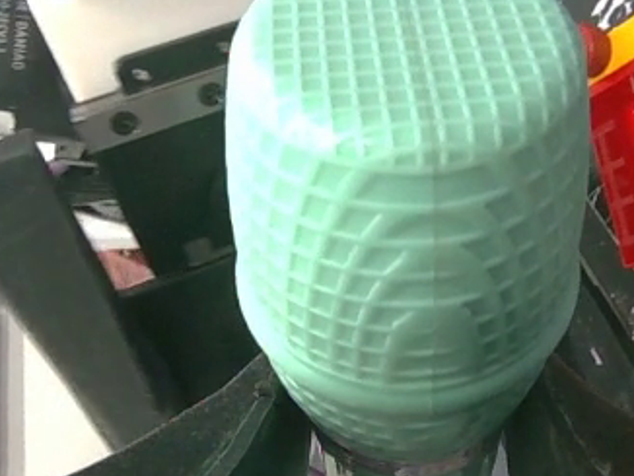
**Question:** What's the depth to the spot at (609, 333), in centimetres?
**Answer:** approx. 41.4 centimetres

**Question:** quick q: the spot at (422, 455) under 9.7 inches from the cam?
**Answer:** yep

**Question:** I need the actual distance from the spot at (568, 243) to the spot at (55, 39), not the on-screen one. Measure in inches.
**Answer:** approx. 5.2 inches

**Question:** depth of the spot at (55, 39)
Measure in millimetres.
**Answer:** approx. 175 millimetres

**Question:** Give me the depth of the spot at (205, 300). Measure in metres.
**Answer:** approx. 0.192 metres

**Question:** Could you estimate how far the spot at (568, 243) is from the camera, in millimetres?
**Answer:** approx. 82 millimetres

